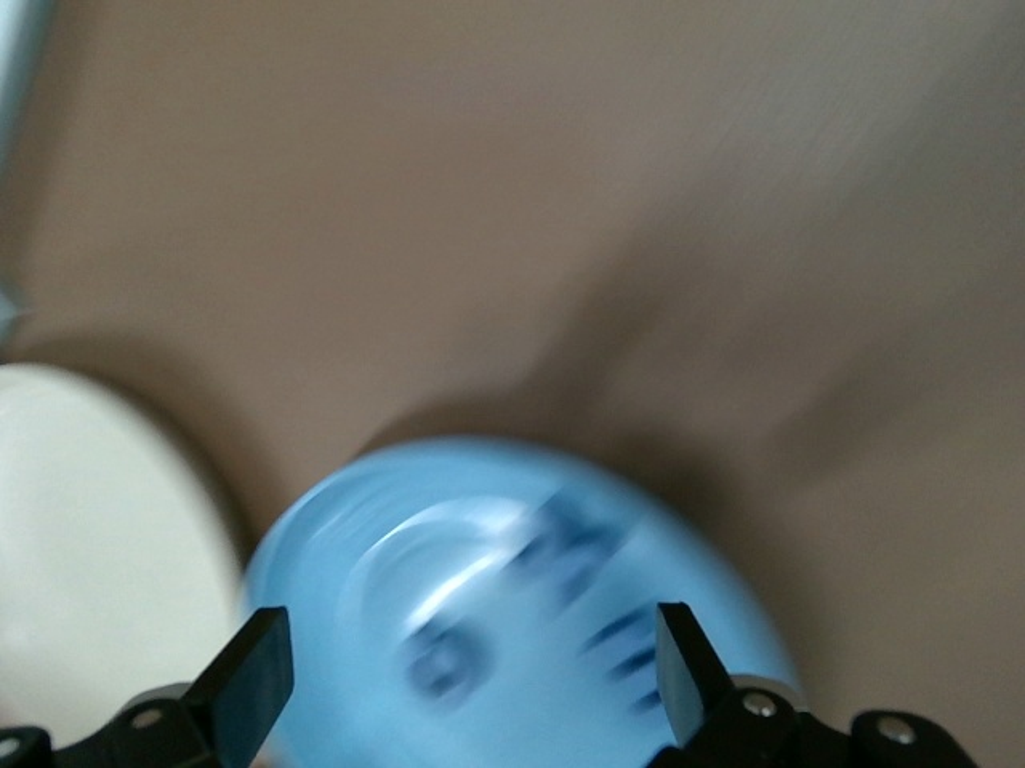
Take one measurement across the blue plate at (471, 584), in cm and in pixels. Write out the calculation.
Physical size ≈ 18.9 cm
Edge pixels: (249, 603), (756, 603)
Apparent size = 756 - 249 = 507 px
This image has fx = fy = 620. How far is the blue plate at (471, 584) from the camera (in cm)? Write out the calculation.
Depth = focal length * physical size / apparent size = 620 * 18.9 / 507 = 23.1 cm
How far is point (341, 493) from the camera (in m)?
0.222
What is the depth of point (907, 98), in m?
0.158
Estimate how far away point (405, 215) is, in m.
0.211
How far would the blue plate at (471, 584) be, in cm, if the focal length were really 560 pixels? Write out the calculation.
Depth = focal length * physical size / apparent size = 560 * 18.9 / 507 = 20.9 cm
